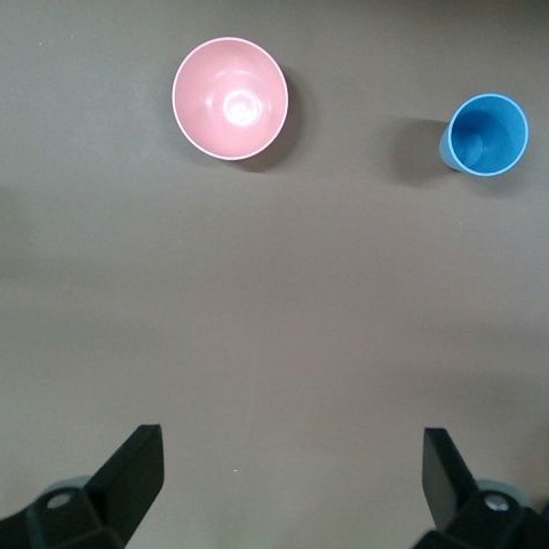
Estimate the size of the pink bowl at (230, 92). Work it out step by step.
Physical span: about 13.6 cm
Edge pixels: (230, 38), (230, 159)
Span in the image = 159 - 38 = 121 px
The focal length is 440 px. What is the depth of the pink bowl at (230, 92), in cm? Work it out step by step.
Depth = focal length * physical span / span in the image = 440 * 13.6 / 121 = 49.5 cm
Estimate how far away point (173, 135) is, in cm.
57.1
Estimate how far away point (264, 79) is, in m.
0.532
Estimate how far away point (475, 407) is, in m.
0.622
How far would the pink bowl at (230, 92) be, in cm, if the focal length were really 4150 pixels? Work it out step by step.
Depth = focal length * physical span / span in the image = 4150 * 13.6 / 121 = 466.4 cm
